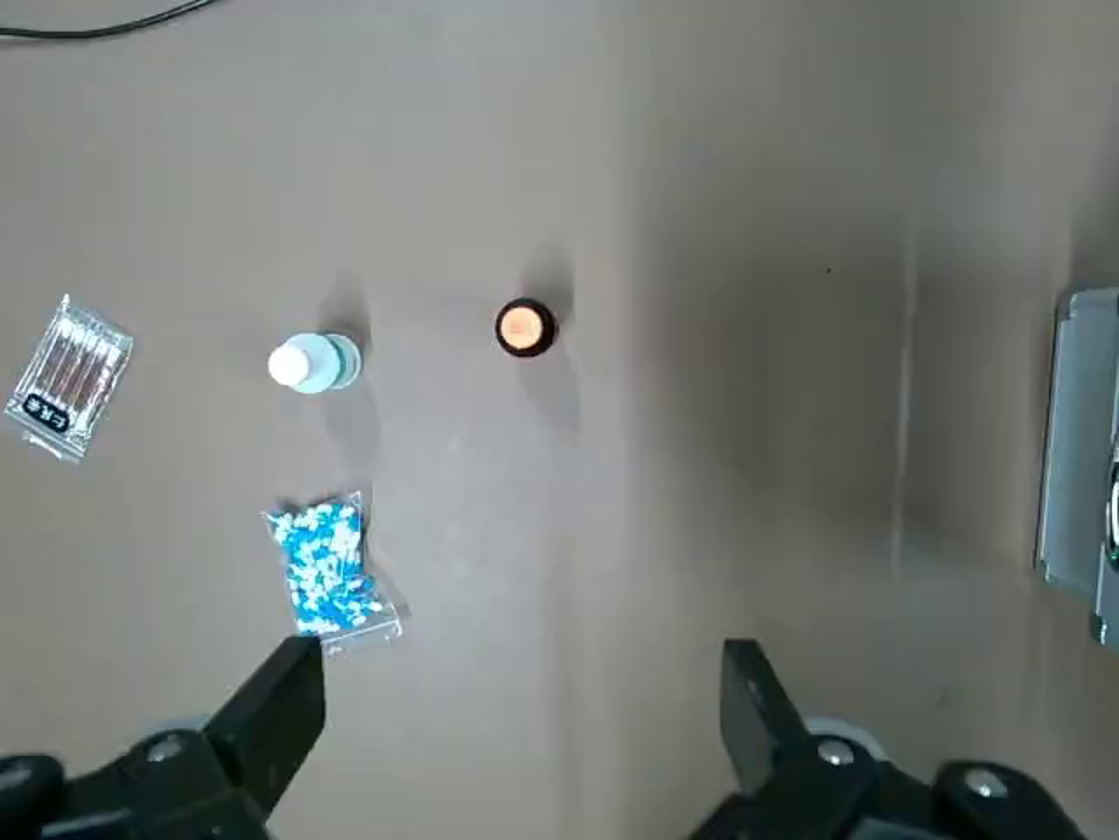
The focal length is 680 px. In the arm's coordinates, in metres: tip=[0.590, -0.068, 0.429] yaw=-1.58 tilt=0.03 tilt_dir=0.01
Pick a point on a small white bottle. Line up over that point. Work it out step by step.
Small white bottle: at (312, 363)
Going straight down, the gripper lands at: (561, 438)
Error right in the image ≈ -0.182 m
Error up in the image ≈ 0.065 m
Image right, in the arm's axes = (cos(yaw), sin(yaw)) = (cos(-1.58), sin(-1.58)) = (-0.009, -1.000)
Image up, in the arm's axes = (-sin(yaw), cos(yaw)) = (1.000, -0.009)
Move = error right · image right + error up · image up = -0.182 · (-0.009, -1.000) + 0.065 · (1.000, -0.009) = (0.067, 0.181) m
Goal = tip + move = (0.590, -0.068) + (0.067, 0.181) = (0.657, 0.113) m
Length of the move = √(0.067² + 0.181²) = 0.193 m
Lined up to begin with (within 0.02 m)? 0.193 ≥ 0.02, so no
